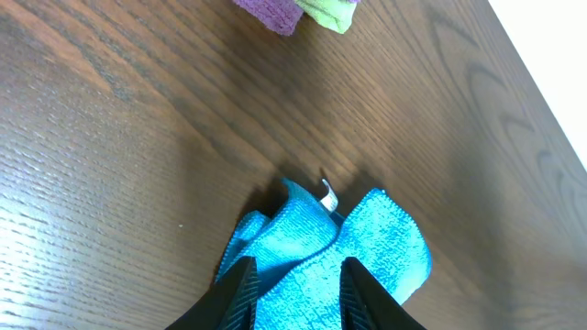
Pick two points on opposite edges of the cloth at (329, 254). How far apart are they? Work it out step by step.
Real size ≈ 15.6 cm
Edge pixels: (225, 254), (429, 254)
Size in pixels = 429 − 225 = 204 px
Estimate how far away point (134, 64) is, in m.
0.18
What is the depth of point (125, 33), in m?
0.18
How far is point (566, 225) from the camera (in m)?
0.56
